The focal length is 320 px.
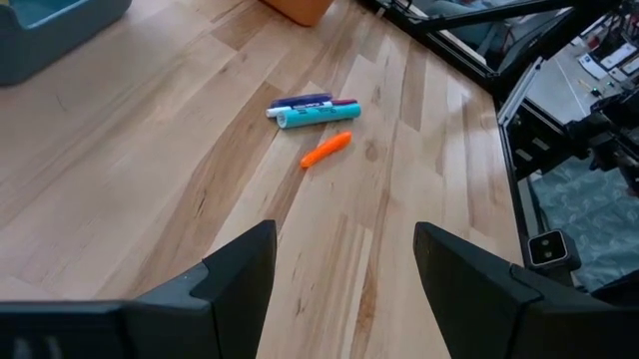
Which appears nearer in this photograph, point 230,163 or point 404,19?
point 230,163

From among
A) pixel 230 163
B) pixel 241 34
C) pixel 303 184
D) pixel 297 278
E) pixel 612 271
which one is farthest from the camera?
pixel 612 271

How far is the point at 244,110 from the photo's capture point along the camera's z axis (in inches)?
13.22

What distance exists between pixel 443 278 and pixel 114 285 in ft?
0.67

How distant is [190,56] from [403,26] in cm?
49.8

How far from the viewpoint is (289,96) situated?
1.257 feet

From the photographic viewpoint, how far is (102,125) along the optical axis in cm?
25.4

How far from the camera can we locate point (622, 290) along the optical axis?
1.87 m

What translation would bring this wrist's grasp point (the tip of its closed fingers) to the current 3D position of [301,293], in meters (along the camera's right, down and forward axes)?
(-0.026, 0.070, 0.148)

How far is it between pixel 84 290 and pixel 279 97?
0.26m

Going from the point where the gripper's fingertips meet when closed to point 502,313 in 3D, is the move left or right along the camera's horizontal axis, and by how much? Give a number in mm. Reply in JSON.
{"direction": "right", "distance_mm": 26}

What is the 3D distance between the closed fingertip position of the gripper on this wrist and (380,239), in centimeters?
22.9

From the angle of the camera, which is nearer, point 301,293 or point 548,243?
point 301,293

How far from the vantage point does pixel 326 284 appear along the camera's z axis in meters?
0.27

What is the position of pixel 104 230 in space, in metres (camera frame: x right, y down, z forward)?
(-0.145, 0.032, 0.215)

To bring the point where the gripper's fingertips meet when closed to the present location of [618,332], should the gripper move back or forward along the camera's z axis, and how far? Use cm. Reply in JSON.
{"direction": "back", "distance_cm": 6.7}

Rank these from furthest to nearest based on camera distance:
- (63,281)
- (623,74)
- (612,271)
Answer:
(623,74) > (612,271) > (63,281)

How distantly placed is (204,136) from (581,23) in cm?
70.0

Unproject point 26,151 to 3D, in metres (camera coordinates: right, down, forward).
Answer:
(-0.201, -0.022, 0.218)

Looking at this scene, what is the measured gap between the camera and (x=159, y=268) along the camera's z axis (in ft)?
0.72

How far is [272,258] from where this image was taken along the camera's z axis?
0.318 ft

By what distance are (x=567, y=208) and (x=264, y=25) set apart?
8.998 feet

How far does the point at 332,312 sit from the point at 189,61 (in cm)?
28.5

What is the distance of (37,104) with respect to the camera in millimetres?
239

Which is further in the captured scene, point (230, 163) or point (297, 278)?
point (230, 163)

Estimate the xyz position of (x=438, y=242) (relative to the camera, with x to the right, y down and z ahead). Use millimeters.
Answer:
(33, 17, 90)

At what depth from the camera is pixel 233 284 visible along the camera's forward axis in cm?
6.5
